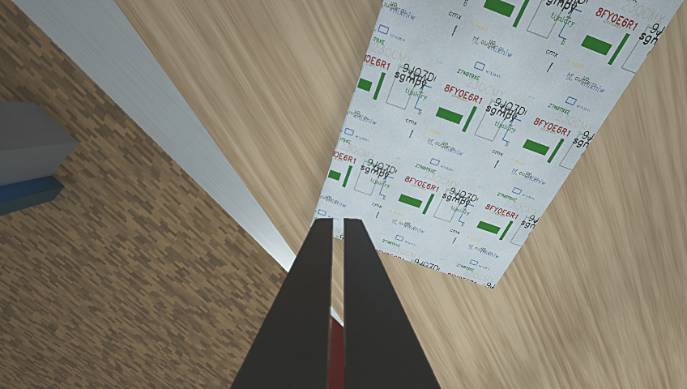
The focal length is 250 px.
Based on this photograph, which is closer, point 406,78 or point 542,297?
point 406,78

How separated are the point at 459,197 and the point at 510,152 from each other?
3.8cm

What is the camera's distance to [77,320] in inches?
59.04

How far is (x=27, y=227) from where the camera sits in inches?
51.37

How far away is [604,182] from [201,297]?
5.508ft

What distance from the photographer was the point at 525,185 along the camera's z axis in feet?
0.494

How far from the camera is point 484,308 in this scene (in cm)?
19.3

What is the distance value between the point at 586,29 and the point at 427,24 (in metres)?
0.079

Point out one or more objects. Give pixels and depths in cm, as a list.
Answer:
- book [478,121]: 14.0 cm

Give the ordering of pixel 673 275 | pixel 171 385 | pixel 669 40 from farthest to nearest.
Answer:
1. pixel 171 385
2. pixel 673 275
3. pixel 669 40

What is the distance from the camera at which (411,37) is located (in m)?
0.129

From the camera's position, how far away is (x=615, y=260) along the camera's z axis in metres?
0.175

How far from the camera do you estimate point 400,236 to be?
0.542 feet

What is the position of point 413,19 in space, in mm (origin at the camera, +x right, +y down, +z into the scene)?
(36, -89, 126)

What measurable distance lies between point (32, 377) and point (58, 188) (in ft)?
5.113

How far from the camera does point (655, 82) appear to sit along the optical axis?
139 mm

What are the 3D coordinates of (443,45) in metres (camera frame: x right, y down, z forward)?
(0.052, -0.078, 0.129)

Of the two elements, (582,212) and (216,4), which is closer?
(216,4)
